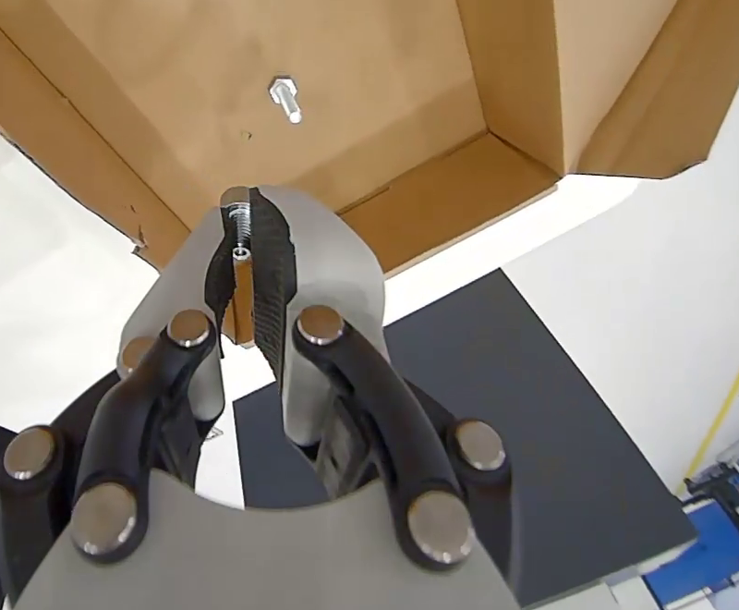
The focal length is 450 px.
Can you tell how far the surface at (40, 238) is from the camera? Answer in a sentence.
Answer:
It's 9.7 inches away.
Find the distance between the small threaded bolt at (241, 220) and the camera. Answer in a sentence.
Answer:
The camera is 4.8 inches from the small threaded bolt at (241, 220).
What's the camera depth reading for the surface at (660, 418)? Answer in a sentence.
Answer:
Its depth is about 148.2 inches.
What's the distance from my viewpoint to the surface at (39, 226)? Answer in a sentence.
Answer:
The surface at (39, 226) sits about 9.4 inches away.
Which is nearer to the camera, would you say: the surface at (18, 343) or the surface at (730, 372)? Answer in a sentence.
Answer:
That's the surface at (18, 343).
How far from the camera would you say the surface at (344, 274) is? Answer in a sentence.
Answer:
I'd say 4.0 inches.
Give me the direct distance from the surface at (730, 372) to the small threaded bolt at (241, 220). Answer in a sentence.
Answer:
My estimate is 164.6 inches.
